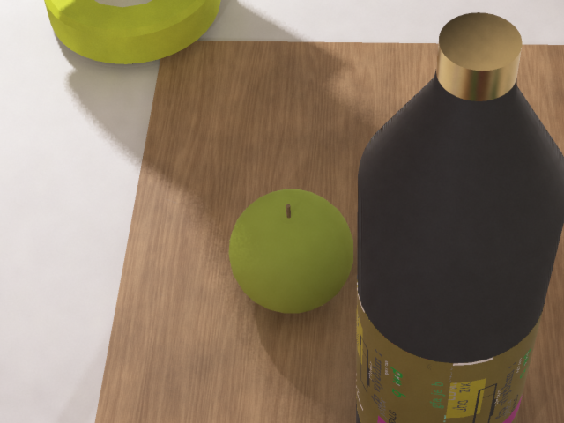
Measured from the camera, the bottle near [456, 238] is 451 mm away.
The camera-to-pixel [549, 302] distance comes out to 715 mm.
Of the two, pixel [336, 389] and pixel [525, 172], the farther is pixel [336, 389].
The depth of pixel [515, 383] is 558 mm.
